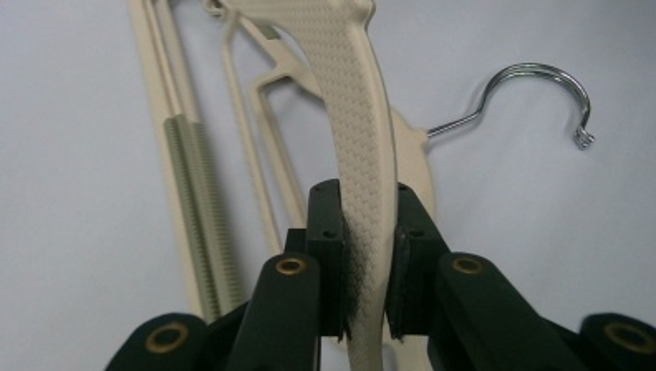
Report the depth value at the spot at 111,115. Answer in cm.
22.5 cm.
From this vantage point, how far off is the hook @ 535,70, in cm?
18.7 cm, roughly.
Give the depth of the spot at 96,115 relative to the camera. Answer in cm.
Depth: 22.7 cm.
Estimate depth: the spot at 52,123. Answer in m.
The spot at 52,123 sits about 0.230 m away.
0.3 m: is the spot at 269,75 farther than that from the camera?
No.
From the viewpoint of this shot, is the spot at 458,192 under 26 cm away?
Yes.
